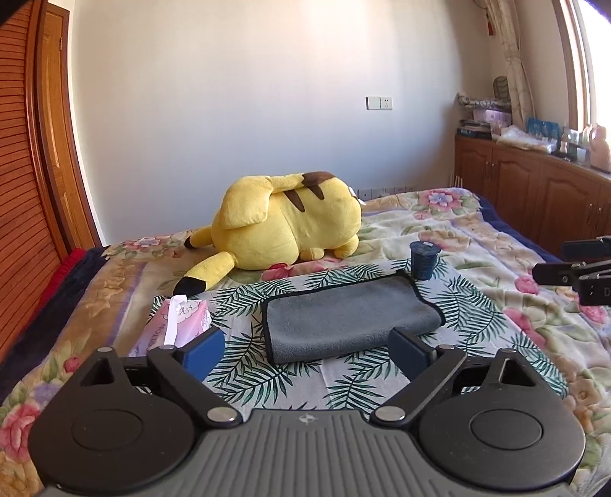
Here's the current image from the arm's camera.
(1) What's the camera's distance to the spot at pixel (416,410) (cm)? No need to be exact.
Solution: 6 cm.
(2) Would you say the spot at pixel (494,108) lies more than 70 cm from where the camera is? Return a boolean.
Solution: True
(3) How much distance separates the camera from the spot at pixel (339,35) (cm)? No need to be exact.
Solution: 125 cm.
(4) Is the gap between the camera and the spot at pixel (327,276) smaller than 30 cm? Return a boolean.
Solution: False
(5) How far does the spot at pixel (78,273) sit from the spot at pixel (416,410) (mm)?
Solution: 877 mm.
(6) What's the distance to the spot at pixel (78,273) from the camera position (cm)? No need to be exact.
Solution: 61 cm.
